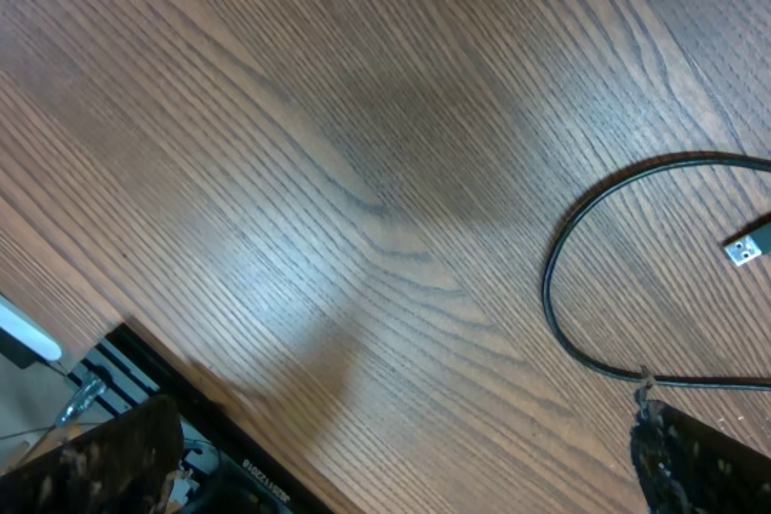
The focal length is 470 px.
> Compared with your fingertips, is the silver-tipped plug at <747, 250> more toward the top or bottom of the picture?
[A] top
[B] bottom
A
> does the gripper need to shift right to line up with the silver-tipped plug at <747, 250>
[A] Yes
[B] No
A
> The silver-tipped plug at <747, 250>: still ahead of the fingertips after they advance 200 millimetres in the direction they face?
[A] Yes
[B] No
B
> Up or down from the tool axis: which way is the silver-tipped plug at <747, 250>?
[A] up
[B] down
B
